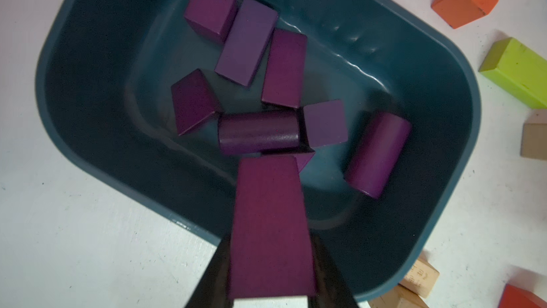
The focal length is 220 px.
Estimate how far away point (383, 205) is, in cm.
17.0
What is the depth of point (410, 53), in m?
0.148
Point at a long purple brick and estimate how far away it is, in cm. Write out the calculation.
Position in the image: (270, 250)
Opposite edges: (266, 155), (272, 296)
Apparent size = sqrt((272 - 266)**2 + (296 - 155)**2) = 141 px
Physical size ~ 5.6 cm
Depth = focal length * physical size / apparent size = 220 * 5.6 / 141 = 8.7 cm
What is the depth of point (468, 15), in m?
0.178
